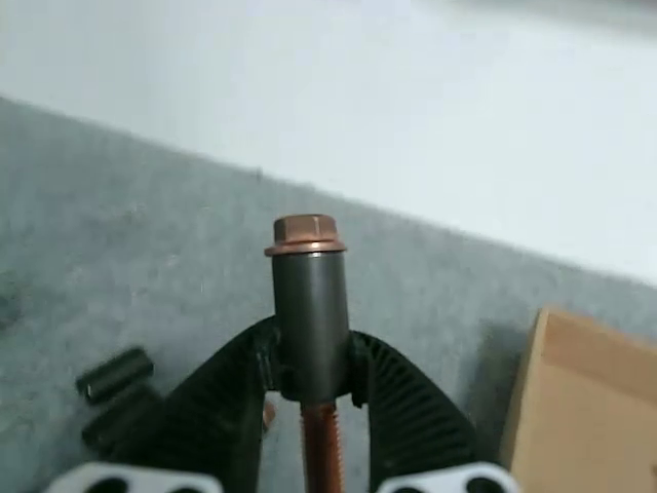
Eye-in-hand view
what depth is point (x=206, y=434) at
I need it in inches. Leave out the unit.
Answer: 3.2
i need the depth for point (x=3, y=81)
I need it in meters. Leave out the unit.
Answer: 0.563
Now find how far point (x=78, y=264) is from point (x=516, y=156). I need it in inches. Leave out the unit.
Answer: 14.5
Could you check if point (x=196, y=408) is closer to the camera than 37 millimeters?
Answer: nope
